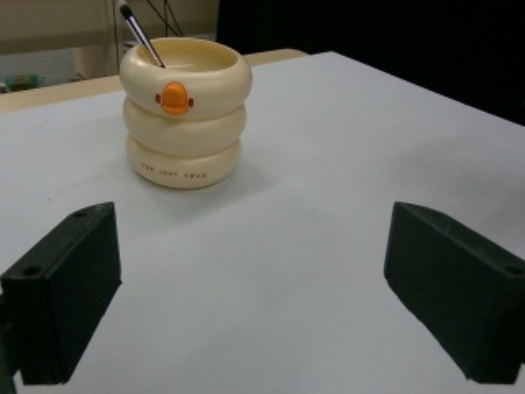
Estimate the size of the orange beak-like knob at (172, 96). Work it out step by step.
Actual span ≈ 2.0 cm
Endpoints: (164, 88), (186, 110)
Apparent span = √((186 - 164)² + (110 - 88)²) = 31 px
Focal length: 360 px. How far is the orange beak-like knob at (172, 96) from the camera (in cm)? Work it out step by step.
Distance = focal length · actual span / apparent span = 360 · 2.0 / 31 = 23.2 cm
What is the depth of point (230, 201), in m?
0.297
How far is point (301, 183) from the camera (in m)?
0.328
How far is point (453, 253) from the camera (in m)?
0.078
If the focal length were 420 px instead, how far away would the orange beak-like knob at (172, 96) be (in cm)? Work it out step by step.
Distance = focal length · actual span / apparent span = 420 · 2.0 / 31 = 27.1 cm
